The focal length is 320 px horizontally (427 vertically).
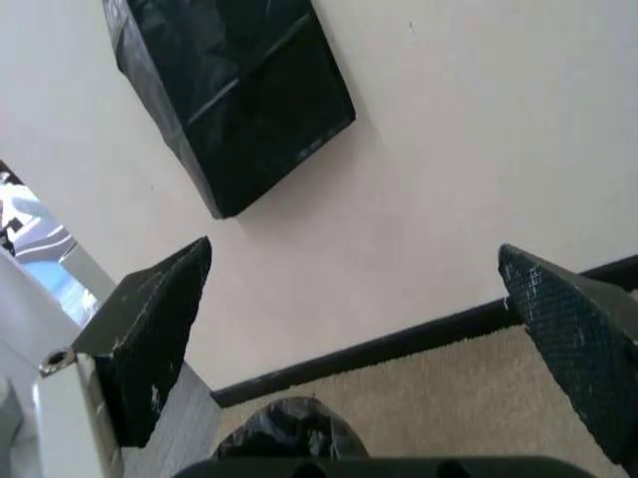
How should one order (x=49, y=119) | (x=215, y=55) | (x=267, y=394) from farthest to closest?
(x=267, y=394) → (x=49, y=119) → (x=215, y=55)

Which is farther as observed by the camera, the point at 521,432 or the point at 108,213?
the point at 108,213

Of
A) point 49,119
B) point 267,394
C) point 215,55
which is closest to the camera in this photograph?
point 215,55

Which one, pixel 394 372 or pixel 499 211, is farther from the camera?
pixel 394 372

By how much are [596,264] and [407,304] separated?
11.95 inches

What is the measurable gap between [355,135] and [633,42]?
1.082 ft

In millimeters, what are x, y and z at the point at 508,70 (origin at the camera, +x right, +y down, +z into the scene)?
(243, -160, 401)

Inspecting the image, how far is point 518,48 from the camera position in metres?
0.39

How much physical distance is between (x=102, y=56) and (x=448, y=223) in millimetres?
589

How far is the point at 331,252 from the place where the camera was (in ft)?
1.99

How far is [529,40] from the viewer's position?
1.250ft

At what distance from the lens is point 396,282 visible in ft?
2.00

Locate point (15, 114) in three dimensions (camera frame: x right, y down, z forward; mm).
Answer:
(-559, -175, 593)

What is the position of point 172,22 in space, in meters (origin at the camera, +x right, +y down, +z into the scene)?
(-0.183, -0.210, 0.411)

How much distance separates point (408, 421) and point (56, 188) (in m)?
0.80

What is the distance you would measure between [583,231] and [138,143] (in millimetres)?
741

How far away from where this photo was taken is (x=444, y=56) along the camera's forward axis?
0.41 m

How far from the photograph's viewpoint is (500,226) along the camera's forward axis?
509 millimetres

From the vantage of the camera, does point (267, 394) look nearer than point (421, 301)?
No

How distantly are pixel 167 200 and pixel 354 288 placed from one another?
38.6 centimetres

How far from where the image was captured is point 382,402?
2.178 ft

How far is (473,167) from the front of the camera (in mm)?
471

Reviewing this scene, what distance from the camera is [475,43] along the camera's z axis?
1.295 feet
